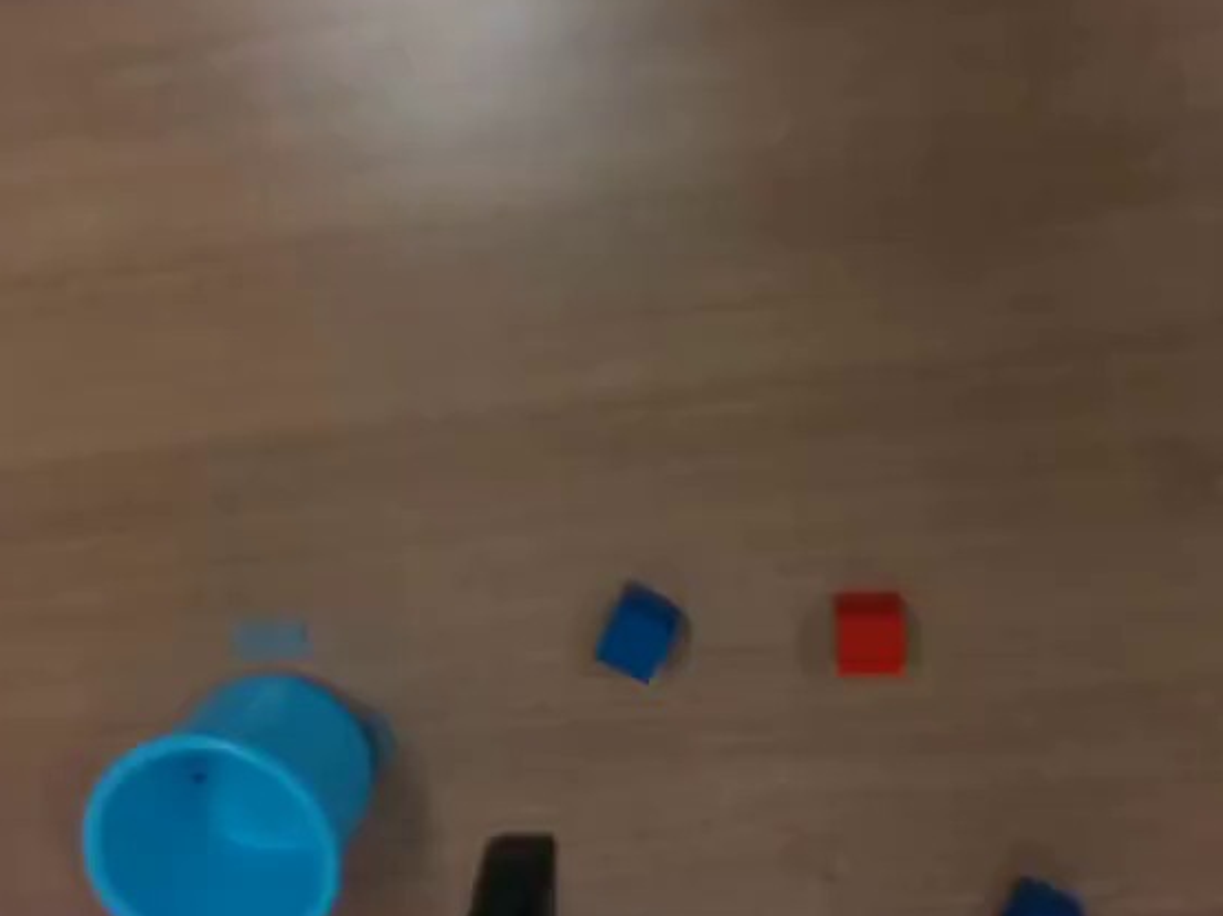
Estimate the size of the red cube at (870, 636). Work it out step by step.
Physical size ≈ 3.5 cm
Edge pixels: (870, 590), (870, 676)
Apparent size = 676 − 590 = 86 px
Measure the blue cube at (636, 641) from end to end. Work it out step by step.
Physical size ≈ 3.6 cm
Edge pixels: (620, 674), (660, 595)
Apparent size = √((660 − 620)² + (674 − 595)²) = 89 px
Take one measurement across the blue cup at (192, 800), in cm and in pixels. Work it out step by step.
Physical size ≈ 10.5 cm
Edge pixels: (87, 800), (369, 800)
Apparent size = 369 − 87 = 282 px
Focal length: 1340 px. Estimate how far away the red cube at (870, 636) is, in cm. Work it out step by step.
Distance from the camera = focal length × physical size ÷ apparent size = 1340 × 3.5 ÷ 86 = 54.5 cm
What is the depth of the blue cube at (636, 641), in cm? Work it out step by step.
Distance from the camera = focal length × physical size ÷ apparent size = 1340 × 3.6 ÷ 89 = 54.2 cm
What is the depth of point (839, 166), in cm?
50.6
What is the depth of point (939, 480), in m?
0.533
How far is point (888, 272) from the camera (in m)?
0.514
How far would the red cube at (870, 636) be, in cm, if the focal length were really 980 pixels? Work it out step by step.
Distance from the camera = focal length × physical size ÷ apparent size = 980 × 3.5 ÷ 86 = 39.9 cm
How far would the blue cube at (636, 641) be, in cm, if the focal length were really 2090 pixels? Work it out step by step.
Distance from the camera = focal length × physical size ÷ apparent size = 2090 × 3.6 ÷ 89 = 84.5 cm
